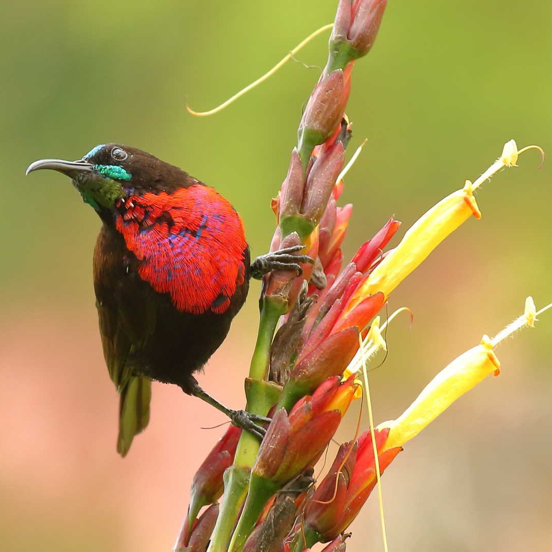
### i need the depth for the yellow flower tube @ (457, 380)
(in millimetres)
The yellow flower tube @ (457, 380) lies at roughly 325 mm from the camera.

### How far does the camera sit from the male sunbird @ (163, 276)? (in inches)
In camera coordinates, the male sunbird @ (163, 276) has a depth of 14.8 in.

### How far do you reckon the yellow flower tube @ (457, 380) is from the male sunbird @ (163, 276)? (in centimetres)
Measured point to point, the yellow flower tube @ (457, 380) and the male sunbird @ (163, 276) are 11.2 cm apart.

